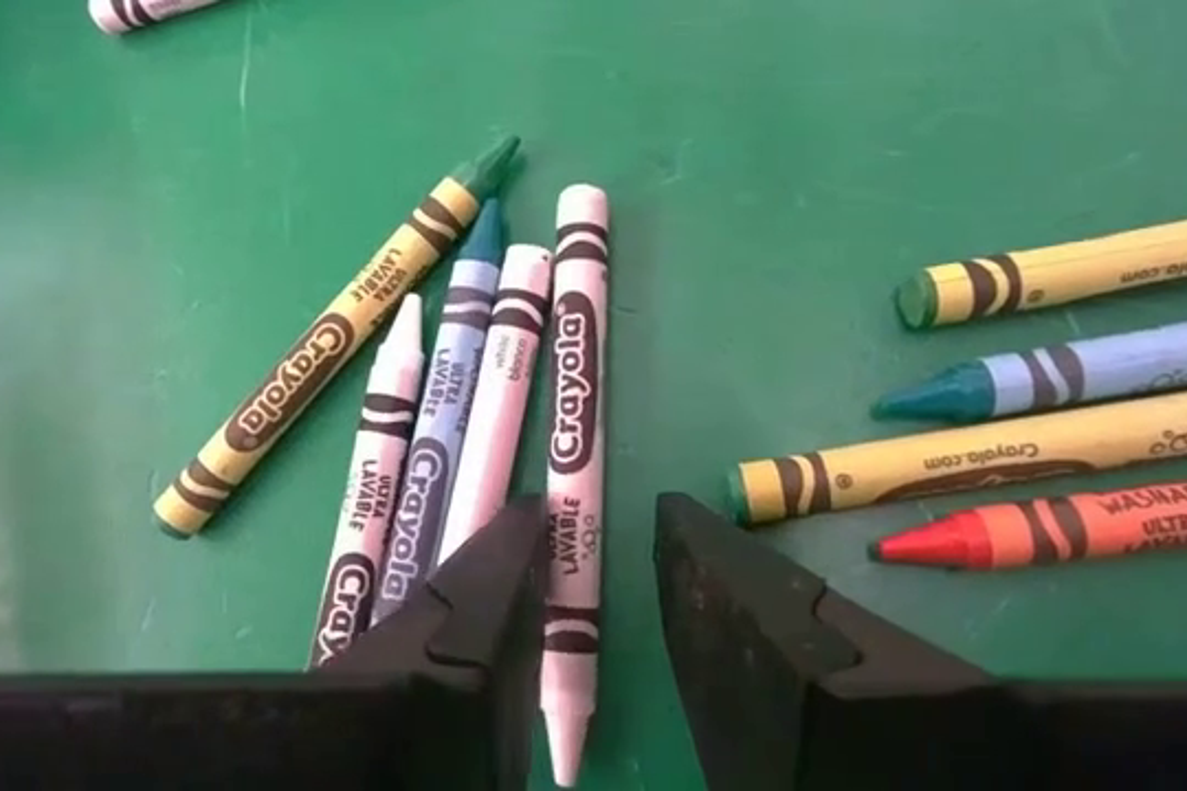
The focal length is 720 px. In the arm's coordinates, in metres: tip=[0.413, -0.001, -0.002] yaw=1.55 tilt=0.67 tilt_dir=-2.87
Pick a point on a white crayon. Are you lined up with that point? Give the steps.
White crayon: pixel (524, 284)
Where the gripper would land if it went straight down: (604, 526)
Error right in the picture ≈ -0.012 m
Error up in the picture ≈ 0.039 m
Picture right, in the arm's axes = (cos(yaw), sin(yaw)) = (cos(1.55), sin(1.55)) = (0.021, 1.000)
Picture up, in the arm's axes = (-sin(yaw), cos(yaw)) = (-1.000, 0.021)
Move = error right × picture right + error up × picture up = -0.012 × (0.021, 1.000) + 0.039 × (-1.000, 0.021) = (-0.039, -0.011) m
New position = tip + move = (0.413, -0.001) + (-0.039, -0.011) = (0.374, -0.012) m
Distance to move = √((-0.039)² + (-0.011)²) = 0.041 m
Lined up (within 0.02 m)? 0.041 ≥ 0.02, so no
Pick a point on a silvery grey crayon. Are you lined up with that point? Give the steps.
Silvery grey crayon: pixel (436, 447)
Where the gripper would land if it went straight down: (604, 526)
Error right in the picture ≈ -0.026 m
Error up in the picture ≈ 0.012 m
Picture right, in the arm's axes = (cos(yaw), sin(yaw)) = (cos(1.55), sin(1.55)) = (0.021, 1.000)
Picture up, in the arm's axes = (-sin(yaw), cos(yaw)) = (-1.000, 0.021)
Move = error right × picture right + error up × picture up = -0.026 × (0.021, 1.000) + 0.012 × (-1.000, 0.021) = (-0.013, -0.026) m
New position = tip + move = (0.413, -0.001) + (-0.013, -0.026) = (0.400, -0.027) m
Distance to move = √((-0.013)² + (-0.026)²) = 0.029 m
Lined up (within 0.02 m)? 0.029 ≥ 0.02, so no
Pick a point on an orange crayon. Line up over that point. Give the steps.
Orange crayon: pixel (1047, 530)
Where the gripper would land if it went straight down: (604, 526)
Error right in the picture ≈ 0.059 m
Error up in the picture ≈ -0.003 m
Picture right, in the arm's axes = (cos(yaw), sin(yaw)) = (cos(1.55), sin(1.55)) = (0.021, 1.000)
Picture up, in the arm's axes = (-sin(yaw), cos(yaw)) = (-1.000, 0.021)
Move = error right × picture right + error up × picture up = 0.059 × (0.021, 1.000) + (-0.003) × (-1.000, 0.021) = (0.004, 0.059) m
New position = tip + move = (0.413, -0.001) + (0.004, 0.059) = (0.417, 0.058) m
Distance to move = √(0.004² + 0.059²) = 0.059 m
Already lined up (within 0.02 m)? 0.059 ≥ 0.02, so no
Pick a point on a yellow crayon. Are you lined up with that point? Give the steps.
Yellow crayon: pixel (1130, 431)
Where the gripper would land if it went straight down: (604, 526)
Error right in the picture ≈ 0.072 m
Error up in the picture ≈ 0.010 m
Picture right, in the arm's axes = (cos(yaw), sin(yaw)) = (cos(1.55), sin(1.55)) = (0.021, 1.000)
Picture up, in the arm's axes = (-sin(yaw), cos(yaw)) = (-1.000, 0.021)
Move = error right × picture right + error up × picture up = 0.072 × (0.021, 1.000) + 0.010 × (-1.000, 0.021) = (-0.008, 0.072) m
New position = tip + move = (0.413, -0.001) + (-0.008, 0.072) = (0.405, 0.071) m
Distance to move = √((-0.008)² + 0.072²) = 0.072 m
Lined up (within 0.02 m)? 0.072 ≥ 0.02, so no
